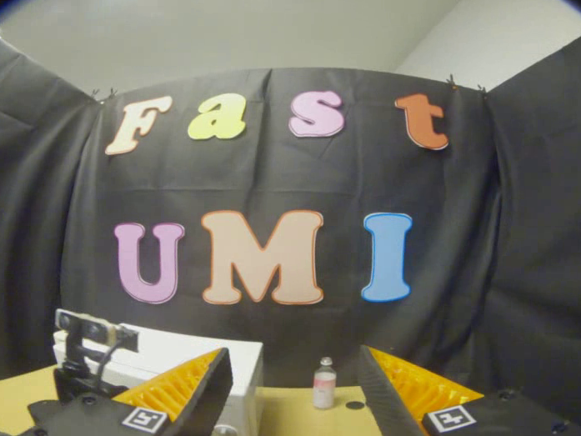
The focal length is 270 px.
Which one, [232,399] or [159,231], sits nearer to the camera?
[232,399]

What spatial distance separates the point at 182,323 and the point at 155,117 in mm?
911

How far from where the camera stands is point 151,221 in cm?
84.6

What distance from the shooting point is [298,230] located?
82.2cm

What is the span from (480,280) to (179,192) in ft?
3.678

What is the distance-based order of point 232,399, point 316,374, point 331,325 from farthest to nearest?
point 331,325
point 316,374
point 232,399

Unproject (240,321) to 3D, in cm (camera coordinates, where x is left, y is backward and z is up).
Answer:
(16.1, -77.5, -36.8)

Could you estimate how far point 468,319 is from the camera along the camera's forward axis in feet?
2.449

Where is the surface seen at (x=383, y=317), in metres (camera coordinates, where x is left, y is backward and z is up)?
(-0.304, -0.772, -0.362)

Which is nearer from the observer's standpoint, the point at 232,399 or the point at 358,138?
the point at 232,399

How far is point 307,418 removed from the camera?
53.7 centimetres

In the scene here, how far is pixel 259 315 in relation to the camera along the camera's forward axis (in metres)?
0.778

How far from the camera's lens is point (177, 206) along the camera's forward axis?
852 mm

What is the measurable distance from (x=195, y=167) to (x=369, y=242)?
652 millimetres

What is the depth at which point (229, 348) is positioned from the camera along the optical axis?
566 mm

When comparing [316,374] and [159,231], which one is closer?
[316,374]

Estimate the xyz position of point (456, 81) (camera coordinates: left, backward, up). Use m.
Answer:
(-0.845, -1.017, 0.837)

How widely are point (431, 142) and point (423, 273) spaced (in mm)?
538

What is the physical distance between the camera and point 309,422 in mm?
516

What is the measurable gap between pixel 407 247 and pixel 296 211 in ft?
1.264

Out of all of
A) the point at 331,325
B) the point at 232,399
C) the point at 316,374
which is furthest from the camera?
the point at 331,325

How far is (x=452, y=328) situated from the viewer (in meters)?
0.752

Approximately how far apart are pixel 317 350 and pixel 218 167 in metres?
0.764
